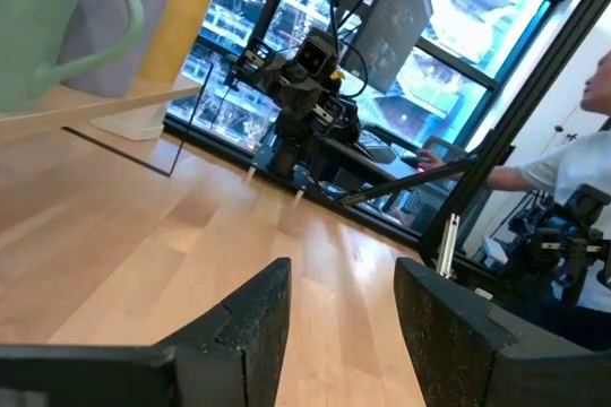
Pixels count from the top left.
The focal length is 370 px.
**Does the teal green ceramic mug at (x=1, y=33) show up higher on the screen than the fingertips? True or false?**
True.

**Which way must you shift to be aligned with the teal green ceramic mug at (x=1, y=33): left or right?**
That's left.

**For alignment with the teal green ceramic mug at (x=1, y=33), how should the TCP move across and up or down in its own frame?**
Shift 14.2 centimeters left and 7.3 centimeters up.

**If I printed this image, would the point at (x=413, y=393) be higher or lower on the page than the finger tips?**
The point at (x=413, y=393) is lower in the image.

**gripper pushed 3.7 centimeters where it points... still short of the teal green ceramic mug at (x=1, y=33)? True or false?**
true

